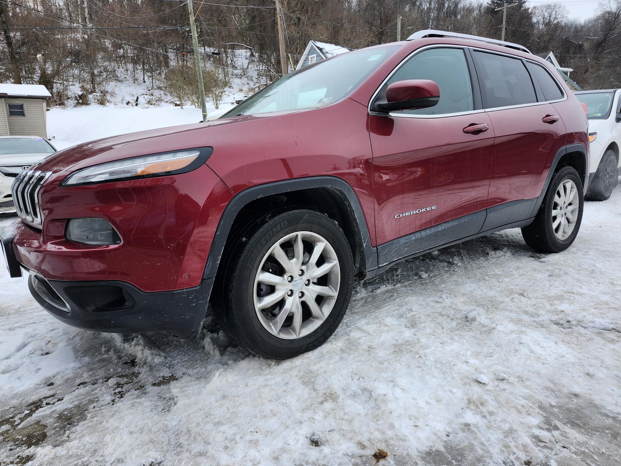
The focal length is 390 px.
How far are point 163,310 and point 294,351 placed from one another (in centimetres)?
72

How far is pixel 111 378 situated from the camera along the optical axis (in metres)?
2.01

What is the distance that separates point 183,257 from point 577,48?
2666 inches

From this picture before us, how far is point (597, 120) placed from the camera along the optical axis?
20.9 feet

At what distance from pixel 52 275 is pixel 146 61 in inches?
1516

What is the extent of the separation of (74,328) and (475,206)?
2.89 meters

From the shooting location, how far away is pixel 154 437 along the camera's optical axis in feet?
5.27

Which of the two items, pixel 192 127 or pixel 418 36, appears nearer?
pixel 192 127

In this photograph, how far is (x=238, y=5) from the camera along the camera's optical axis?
34.6 meters

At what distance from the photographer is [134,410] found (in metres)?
1.77

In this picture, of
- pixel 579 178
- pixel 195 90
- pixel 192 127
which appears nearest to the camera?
pixel 192 127

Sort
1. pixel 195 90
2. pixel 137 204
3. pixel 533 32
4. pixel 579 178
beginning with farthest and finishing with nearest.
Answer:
pixel 533 32
pixel 195 90
pixel 579 178
pixel 137 204

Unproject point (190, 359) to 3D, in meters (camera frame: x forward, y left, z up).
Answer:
(2.16, 0.66, -0.69)

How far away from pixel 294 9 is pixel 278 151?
35938mm

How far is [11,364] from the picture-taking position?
7.16 ft

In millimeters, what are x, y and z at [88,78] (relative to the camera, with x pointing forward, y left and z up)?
(31734, 17896, 12469)

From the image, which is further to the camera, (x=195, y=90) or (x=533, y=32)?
(x=533, y=32)

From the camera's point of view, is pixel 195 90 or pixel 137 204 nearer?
pixel 137 204

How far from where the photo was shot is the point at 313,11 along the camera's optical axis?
34000mm

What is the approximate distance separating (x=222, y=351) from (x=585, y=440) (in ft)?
5.61

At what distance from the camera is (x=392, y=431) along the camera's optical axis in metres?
1.58

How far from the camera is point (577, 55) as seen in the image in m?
52.5

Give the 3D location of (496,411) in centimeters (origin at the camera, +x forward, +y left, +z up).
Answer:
(168, -79, -76)
